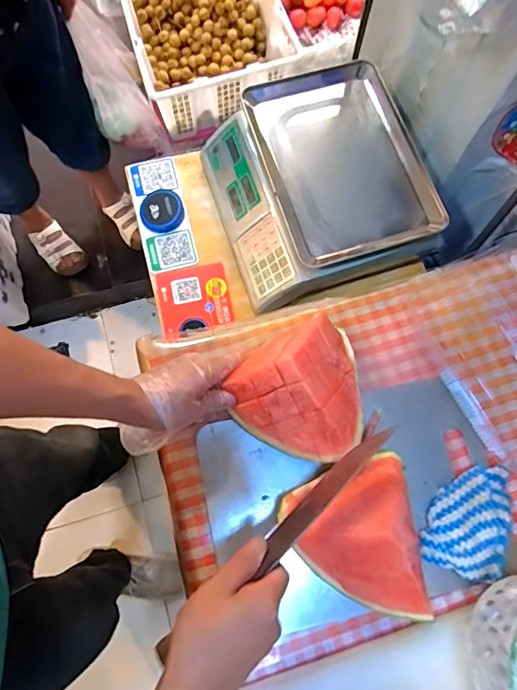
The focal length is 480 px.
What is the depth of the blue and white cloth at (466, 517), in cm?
54.8
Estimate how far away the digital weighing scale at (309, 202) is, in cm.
80.4
